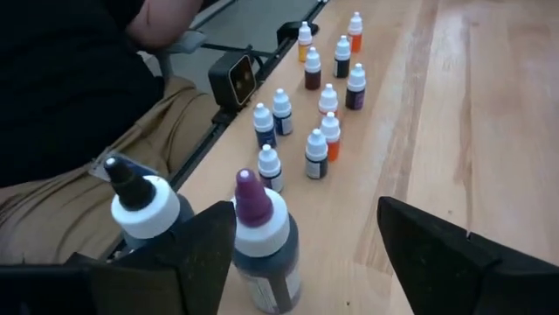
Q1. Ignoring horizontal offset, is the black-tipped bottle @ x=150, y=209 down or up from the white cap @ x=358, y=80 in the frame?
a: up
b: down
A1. b

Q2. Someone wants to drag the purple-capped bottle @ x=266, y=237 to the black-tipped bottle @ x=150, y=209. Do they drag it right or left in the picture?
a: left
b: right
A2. a

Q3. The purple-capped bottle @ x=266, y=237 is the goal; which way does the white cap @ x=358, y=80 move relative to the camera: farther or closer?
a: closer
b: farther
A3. a

